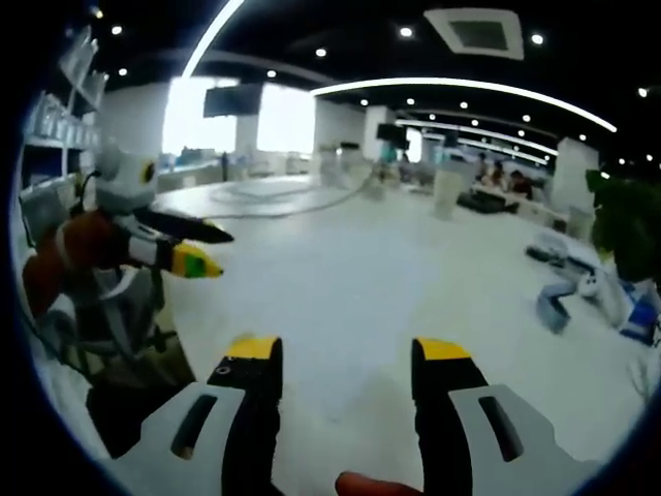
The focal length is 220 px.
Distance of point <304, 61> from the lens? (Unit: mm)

Roughly 3358 mm from the viewpoint.

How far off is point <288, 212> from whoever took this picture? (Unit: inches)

Estimated at 18.6 in.

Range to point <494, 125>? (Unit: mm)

About 4376 mm from the camera.

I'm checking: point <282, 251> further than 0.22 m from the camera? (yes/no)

yes

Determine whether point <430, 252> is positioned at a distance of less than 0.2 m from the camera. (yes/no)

no

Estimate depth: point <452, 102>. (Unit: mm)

I'd say 4418 mm.

